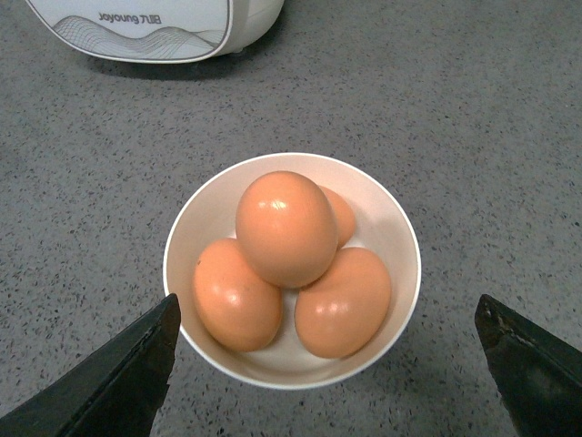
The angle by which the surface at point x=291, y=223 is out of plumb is 53°.
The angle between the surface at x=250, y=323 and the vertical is 48°.
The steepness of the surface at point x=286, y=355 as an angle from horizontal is 13°.
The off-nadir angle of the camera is 32°.
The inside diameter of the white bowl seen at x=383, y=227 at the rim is 4 in.
